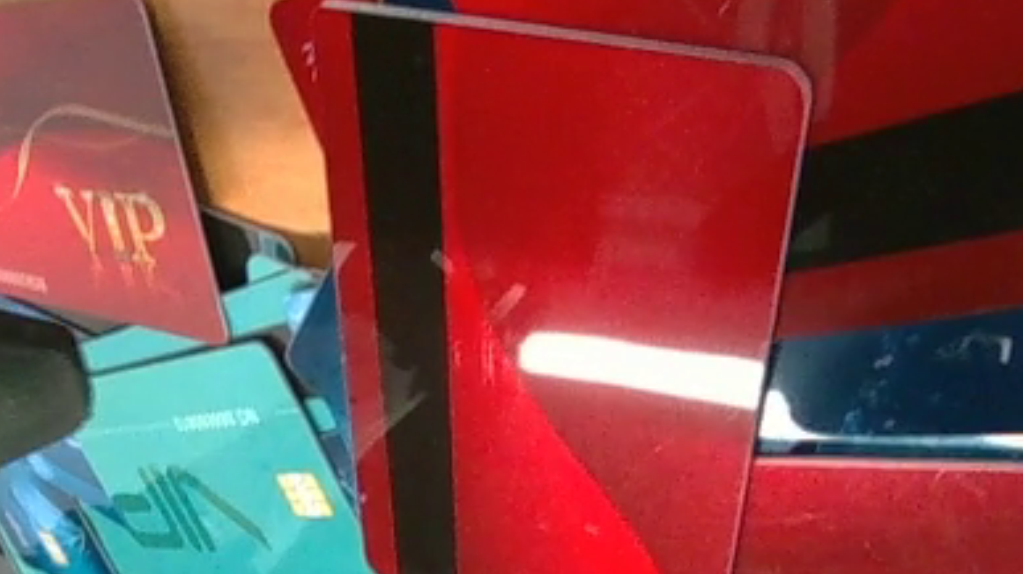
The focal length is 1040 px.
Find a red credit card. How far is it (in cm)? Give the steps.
Position in the image: (40, 112)
Endpoints: (9, 5), (89, 315)
Apparent span = sqrt((89 - 9)^2 + (315 - 5)^2) = 320 px
Real span ≈ 5.4 cm
Depth = focal length * real span / apparent span = 1040 * 5.4 / 320 = 17.6 cm
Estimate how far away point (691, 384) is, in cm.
10.7
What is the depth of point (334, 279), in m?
0.134
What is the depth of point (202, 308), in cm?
16.3
